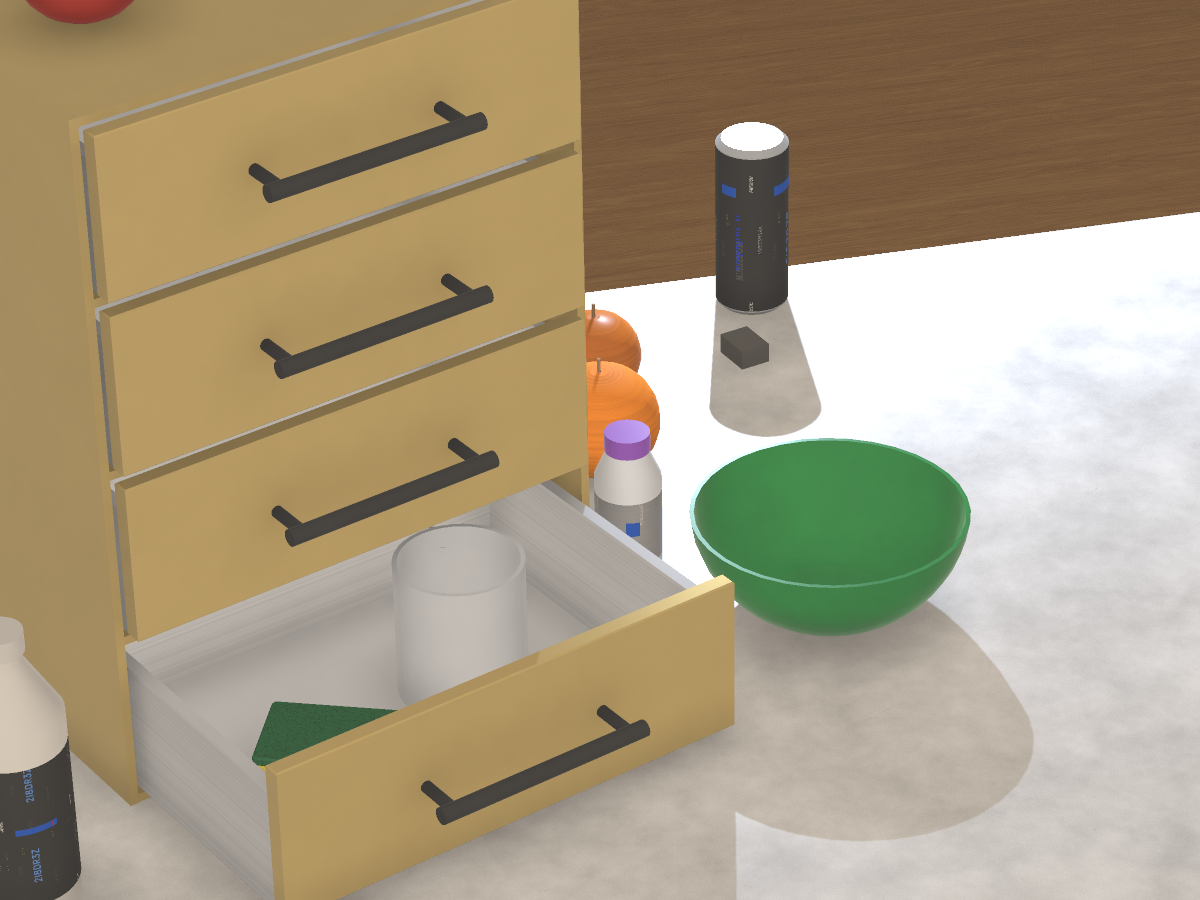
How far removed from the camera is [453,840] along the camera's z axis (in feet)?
8.371

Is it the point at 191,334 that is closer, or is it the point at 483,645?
the point at 191,334

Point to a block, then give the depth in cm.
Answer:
[744, 347], 304.5 cm

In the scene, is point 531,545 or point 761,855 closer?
point 761,855

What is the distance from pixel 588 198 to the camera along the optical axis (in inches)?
196.20

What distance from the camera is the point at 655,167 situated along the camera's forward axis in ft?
16.559

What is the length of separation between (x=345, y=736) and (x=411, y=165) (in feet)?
1.106

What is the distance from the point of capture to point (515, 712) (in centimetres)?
253.7

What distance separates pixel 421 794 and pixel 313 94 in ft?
1.367

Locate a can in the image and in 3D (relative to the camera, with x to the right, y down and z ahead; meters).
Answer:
(751, 218), at (0.109, -0.166, 3.069)

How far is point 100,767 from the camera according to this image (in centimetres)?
262.9

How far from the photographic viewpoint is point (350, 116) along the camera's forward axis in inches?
97.25

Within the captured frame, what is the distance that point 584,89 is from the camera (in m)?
5.226

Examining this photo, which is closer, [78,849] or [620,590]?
[78,849]

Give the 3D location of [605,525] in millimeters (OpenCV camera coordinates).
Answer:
(3, 48, 2699)

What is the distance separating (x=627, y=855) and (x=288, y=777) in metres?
0.231

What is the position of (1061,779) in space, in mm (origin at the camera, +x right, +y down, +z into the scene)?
(282, 202, 2617)

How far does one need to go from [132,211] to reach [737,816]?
530 millimetres

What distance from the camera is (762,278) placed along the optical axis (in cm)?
309.5
